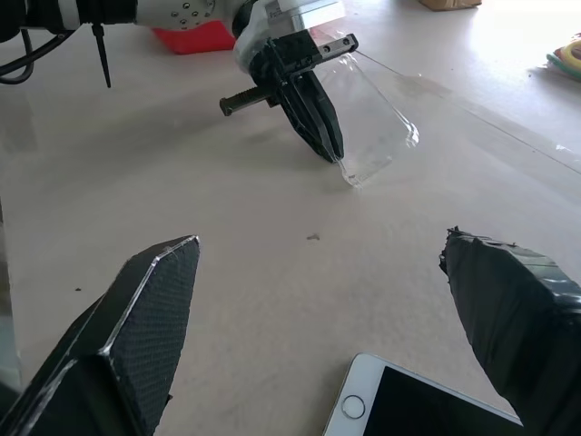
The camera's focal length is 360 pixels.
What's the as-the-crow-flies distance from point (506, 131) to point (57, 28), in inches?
15.1 in
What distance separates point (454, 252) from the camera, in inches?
3.7 in
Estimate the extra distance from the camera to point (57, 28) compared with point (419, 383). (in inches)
4.3 in
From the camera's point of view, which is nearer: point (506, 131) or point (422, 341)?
point (422, 341)
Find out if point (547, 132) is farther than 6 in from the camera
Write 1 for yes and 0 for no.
1
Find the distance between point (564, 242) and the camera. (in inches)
9.0 in
